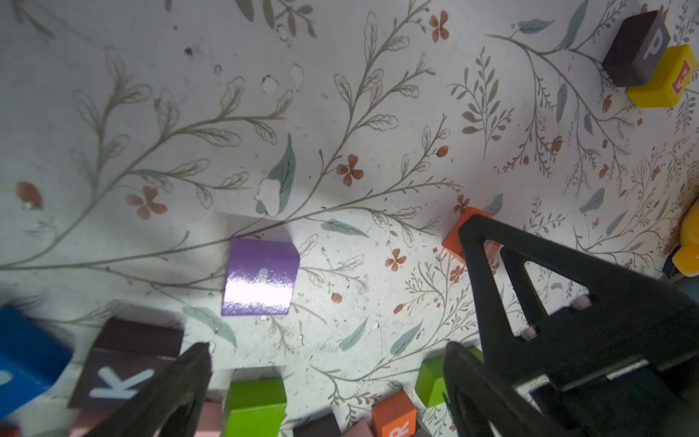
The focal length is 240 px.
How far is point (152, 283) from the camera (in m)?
0.105
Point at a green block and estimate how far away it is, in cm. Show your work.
Position in the image: (256, 402)
Opposite edges: (225, 407), (285, 407)
Size in the image = 285 - 225 = 60 px
Real size ~ 3.0 cm
Depth = focal length * real size / size in the image = 240 * 3.0 / 60 = 12.0 cm
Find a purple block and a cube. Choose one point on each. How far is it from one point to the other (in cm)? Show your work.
Purple block: at (263, 263), depth ~ 10.4 cm
Cube: at (394, 413), depth ~ 18.1 cm
Offset across the image ~ 14.0 cm
Depth offset = 18.1 - 10.4 = 7.7 cm
Total distance = sqrt(offset across the image**2 + depth offset**2) = sqrt(14.0**2 + 7.7**2) = 16.0 cm
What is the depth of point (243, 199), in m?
0.108
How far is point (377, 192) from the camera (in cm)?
13.3
